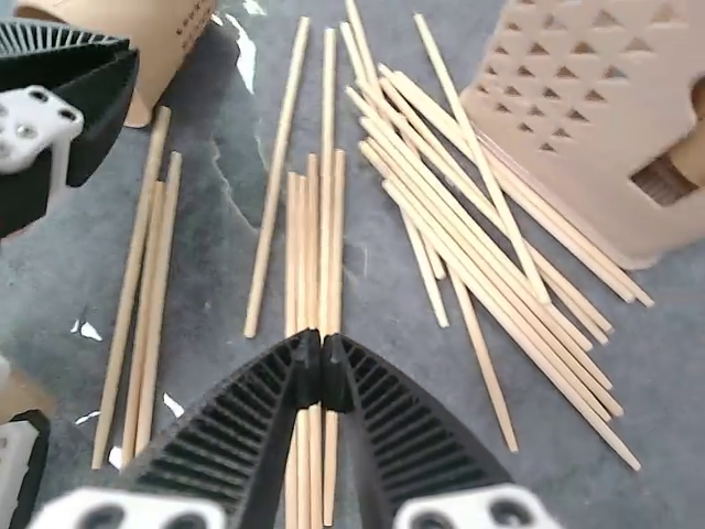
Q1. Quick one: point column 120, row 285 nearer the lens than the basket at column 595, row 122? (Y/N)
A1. N

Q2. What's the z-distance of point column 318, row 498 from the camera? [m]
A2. 0.24 metres

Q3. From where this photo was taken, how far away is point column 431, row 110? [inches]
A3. 11 inches

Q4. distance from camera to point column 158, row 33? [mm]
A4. 243 millimetres

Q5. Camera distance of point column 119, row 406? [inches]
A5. 10 inches

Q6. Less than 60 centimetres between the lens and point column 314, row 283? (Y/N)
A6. Y

